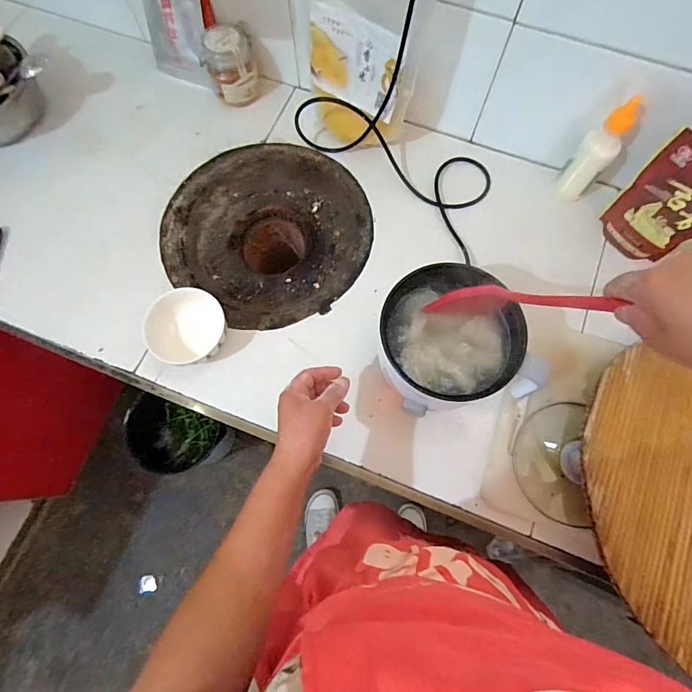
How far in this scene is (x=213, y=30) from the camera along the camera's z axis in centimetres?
67.8

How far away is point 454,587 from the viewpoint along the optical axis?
1.156 ft

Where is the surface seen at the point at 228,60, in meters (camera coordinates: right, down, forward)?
(-0.195, -0.475, 0.695)

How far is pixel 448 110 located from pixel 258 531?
722 mm

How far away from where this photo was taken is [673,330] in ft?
0.848

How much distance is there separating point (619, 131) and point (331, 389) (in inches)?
20.93

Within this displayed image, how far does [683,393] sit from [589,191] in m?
0.345

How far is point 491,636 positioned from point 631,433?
15.13 inches

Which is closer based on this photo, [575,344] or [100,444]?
[575,344]

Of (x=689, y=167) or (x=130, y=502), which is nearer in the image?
(x=689, y=167)

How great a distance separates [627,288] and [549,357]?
0.315 m

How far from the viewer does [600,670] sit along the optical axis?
21.8 centimetres

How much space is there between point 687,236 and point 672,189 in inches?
2.90

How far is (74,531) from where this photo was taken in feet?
4.145

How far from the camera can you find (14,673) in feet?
3.896

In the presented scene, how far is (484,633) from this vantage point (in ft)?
0.841

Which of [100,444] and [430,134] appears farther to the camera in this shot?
[100,444]

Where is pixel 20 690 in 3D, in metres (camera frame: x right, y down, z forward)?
(-0.918, 0.972, 1.180)

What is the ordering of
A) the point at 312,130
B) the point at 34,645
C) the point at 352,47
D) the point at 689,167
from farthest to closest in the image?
the point at 34,645, the point at 312,130, the point at 352,47, the point at 689,167

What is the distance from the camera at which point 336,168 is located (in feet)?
2.418

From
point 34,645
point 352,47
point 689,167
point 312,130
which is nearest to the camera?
point 689,167

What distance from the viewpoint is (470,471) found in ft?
1.923

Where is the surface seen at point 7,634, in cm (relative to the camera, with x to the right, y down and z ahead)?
(-97.0, 82.7, 119.9)
